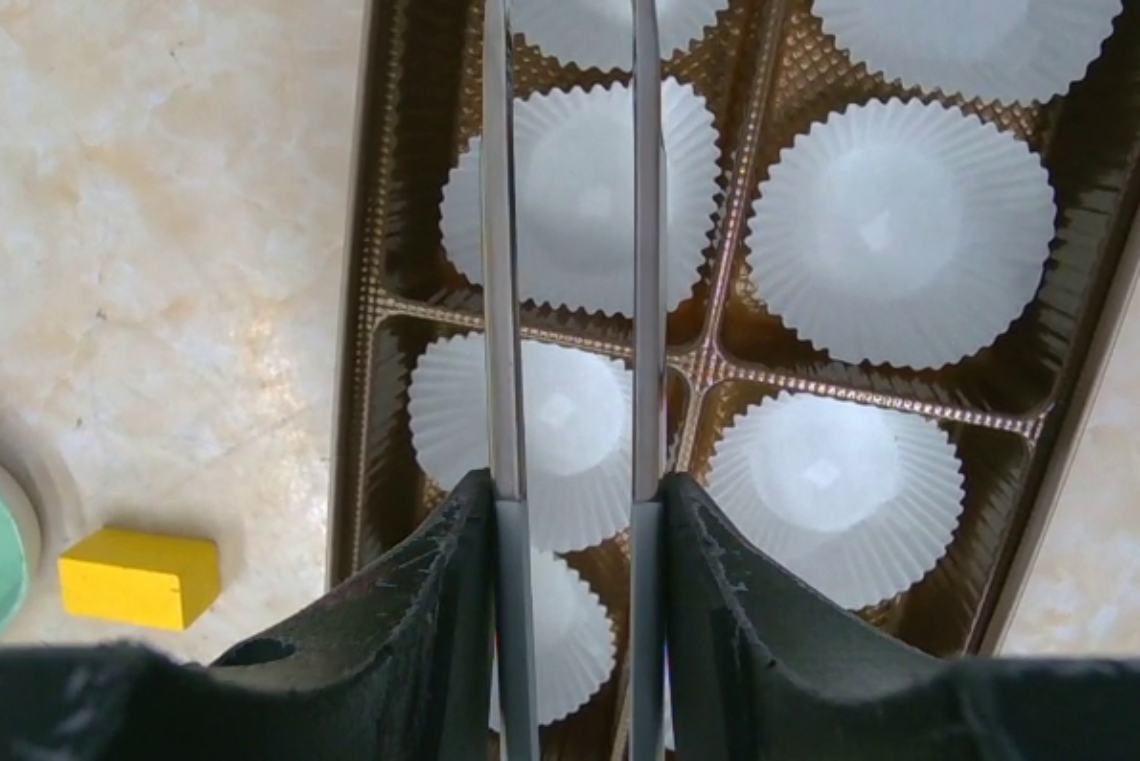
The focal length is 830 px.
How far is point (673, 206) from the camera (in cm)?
23.9
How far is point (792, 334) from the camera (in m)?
0.246
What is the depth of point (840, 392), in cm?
22.8
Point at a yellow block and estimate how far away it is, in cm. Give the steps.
Position in the image: (136, 576)
Edges: (133, 622), (144, 533)
Size in pixels = √((144 − 133)² + (622 − 533)²) = 90 px
Actual size ≈ 3.4 cm
Depth = focal length × actual size ÷ size in pixels = 830 × 3.4 ÷ 90 = 31.4 cm
